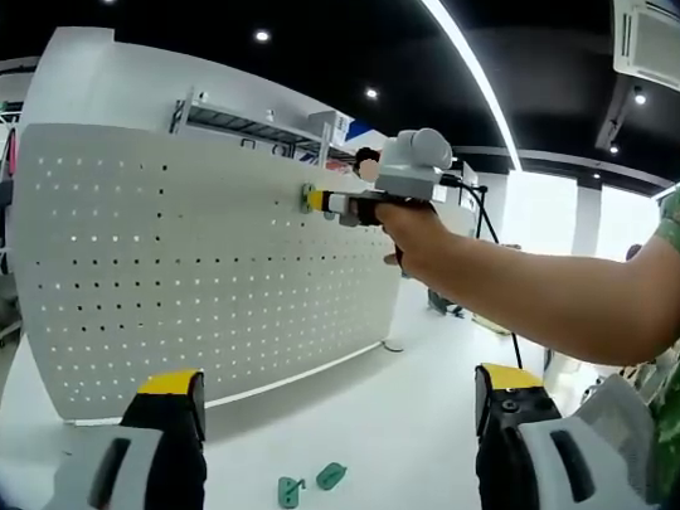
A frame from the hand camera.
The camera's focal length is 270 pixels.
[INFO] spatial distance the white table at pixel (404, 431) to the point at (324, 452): 13.3 cm
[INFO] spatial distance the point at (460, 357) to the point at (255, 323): 52.0 cm
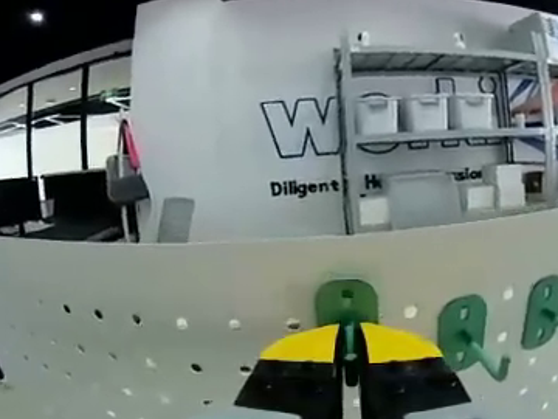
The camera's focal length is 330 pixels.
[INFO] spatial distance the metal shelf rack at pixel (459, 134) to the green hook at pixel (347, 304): 206.7 cm
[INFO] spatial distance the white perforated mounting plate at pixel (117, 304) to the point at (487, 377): 19.5 cm
